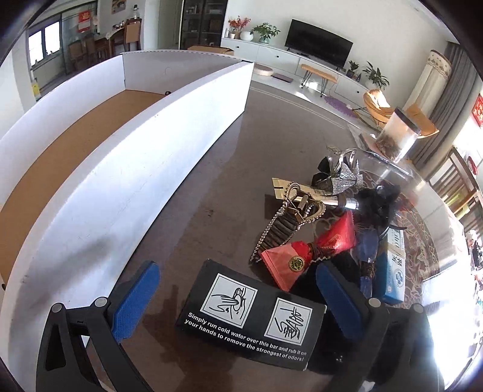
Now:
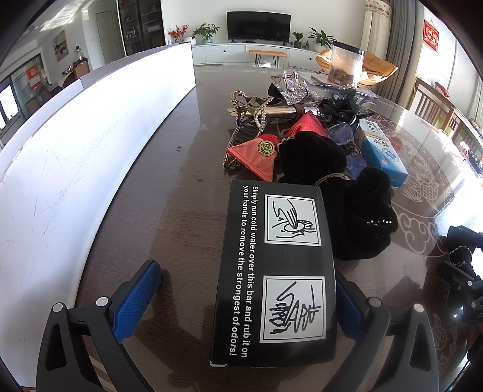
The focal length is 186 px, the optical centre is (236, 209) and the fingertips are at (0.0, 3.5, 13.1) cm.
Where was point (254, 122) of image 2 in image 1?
[296, 222]
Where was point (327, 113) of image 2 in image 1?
[364, 208]
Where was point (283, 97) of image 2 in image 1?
[330, 177]
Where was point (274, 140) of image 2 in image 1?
[306, 256]
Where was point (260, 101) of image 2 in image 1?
[312, 202]
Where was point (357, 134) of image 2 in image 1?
[381, 242]
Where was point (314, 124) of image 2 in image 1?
[348, 232]
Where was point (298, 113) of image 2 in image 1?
[338, 207]
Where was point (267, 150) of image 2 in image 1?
[297, 267]
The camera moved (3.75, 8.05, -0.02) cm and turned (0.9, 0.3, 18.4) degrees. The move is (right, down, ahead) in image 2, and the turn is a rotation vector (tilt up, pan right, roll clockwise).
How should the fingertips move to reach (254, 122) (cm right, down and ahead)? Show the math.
Same point in image 1: (296, 222)
Lens distortion: too large to triangulate
Depth ≈ 16.5 cm
Right of the camera ≈ 1.7 cm
Down from the camera ≈ -8.4 cm
From the fingertips = (right, down, depth) - fingertips = (1.7, -8.4, 16.5) - (0.0, 3.5, 13.1) = (1.7, -11.9, 3.4) cm
Between the fingers? no
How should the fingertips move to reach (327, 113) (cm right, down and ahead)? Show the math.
Same point in image 1: (364, 208)
Lens distortion: too large to triangulate
Depth ≈ 20.9 cm
Right of the camera ≈ 12.6 cm
Down from the camera ≈ -13.2 cm
From the fingertips = (right, down, depth) - fingertips = (12.6, -13.2, 20.9) - (0.0, 3.5, 13.1) = (12.6, -16.7, 7.8) cm
Between the fingers? no
